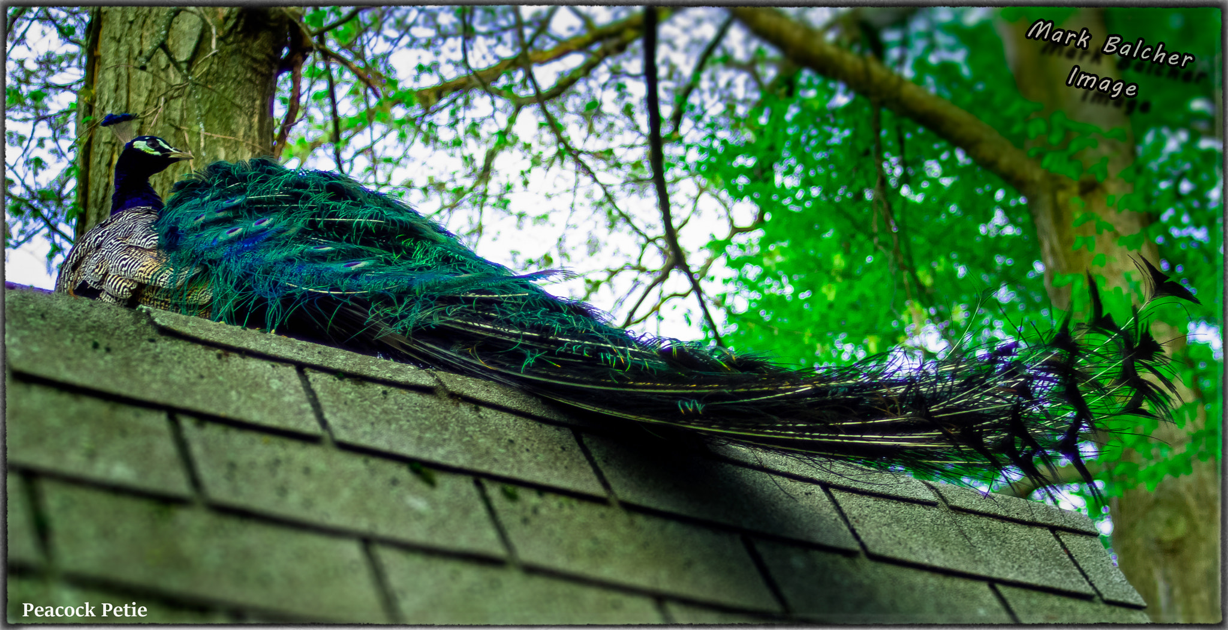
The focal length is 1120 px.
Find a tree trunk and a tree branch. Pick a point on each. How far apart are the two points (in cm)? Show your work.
Tree trunk: at (1177, 505), depth ≈ 301.0 cm
Tree branch: at (897, 96), depth ≈ 308.7 cm
Offset in the image plane ≈ 133.0 cm
Depth offset = 308.7 - 301.0 = 7.7 cm
Total distance = √(offset in the image plane² + depth offset²) = √(133.0² + 7.7²) = 133.2 cm
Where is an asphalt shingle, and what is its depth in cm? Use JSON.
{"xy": [210, 555], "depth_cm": 98.5}
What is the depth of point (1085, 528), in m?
1.48
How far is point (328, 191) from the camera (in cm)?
171.0
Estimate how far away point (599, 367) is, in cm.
133.7
